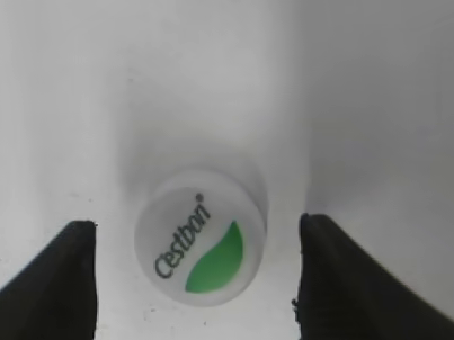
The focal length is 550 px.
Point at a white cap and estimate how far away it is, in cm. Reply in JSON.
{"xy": [201, 241], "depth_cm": 12.8}
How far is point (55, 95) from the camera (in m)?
0.14
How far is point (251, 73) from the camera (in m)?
0.13
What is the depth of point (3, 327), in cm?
7.8
